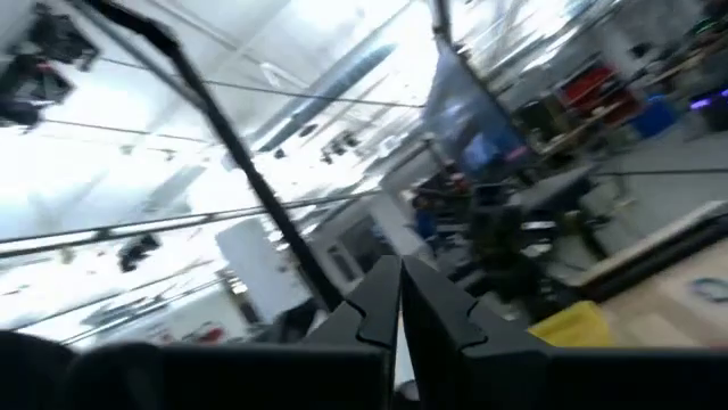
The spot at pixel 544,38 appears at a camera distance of 479.9 cm.
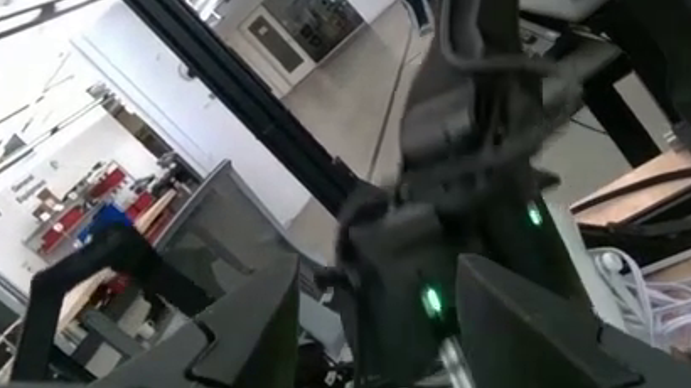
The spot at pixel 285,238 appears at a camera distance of 180.6 cm.
